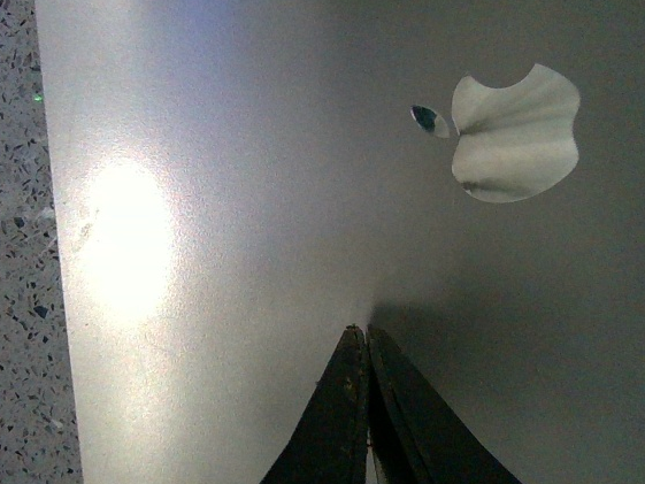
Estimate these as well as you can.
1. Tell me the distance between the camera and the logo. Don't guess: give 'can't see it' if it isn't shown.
106mm.
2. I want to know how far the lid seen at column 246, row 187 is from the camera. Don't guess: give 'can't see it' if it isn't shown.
105mm.
